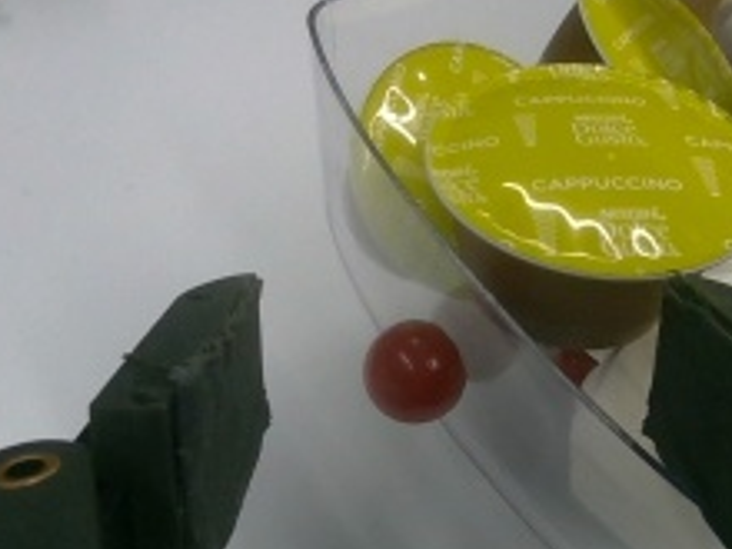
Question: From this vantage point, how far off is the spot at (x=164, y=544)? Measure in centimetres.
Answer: It's roughly 7.1 centimetres from the lens.

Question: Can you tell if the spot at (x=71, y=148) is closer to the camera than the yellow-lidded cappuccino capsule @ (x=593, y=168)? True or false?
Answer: false

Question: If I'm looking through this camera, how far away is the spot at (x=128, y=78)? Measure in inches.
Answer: Maybe 12.5 inches.

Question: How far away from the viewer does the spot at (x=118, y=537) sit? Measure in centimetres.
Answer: About 7.1 centimetres from the camera.

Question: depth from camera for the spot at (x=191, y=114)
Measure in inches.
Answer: Estimated at 12.2 inches.

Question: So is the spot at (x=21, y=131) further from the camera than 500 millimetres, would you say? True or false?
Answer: false

